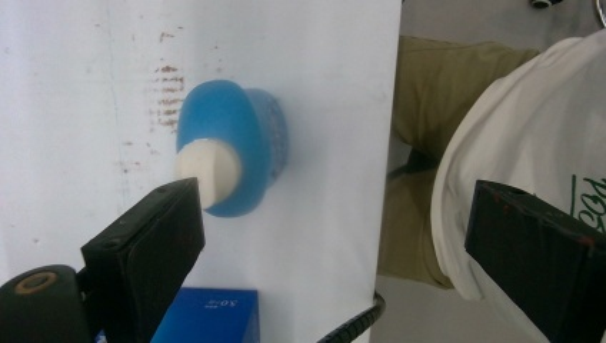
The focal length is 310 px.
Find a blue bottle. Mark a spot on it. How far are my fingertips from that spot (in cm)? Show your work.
Where the fingertips would meet: at (329, 192), depth: about 11.4 cm
Blue bottle: at (232, 157), depth: about 15.1 cm
Ahead = object depth - fingertip depth = 15.1 - 11.4 = 3.7 cm
Right of the fingertips: about -4.4 cm
Down from the fingertips: about -1.4 cm
Distance = sqrt(ahead^2 + right^2 + down^2) = sqrt(3.7^2 + (-4.4)^2 + (-1.4)^2) = 5.9 cm
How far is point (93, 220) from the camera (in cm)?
35.9
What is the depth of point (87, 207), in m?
0.356
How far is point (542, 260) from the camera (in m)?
0.070
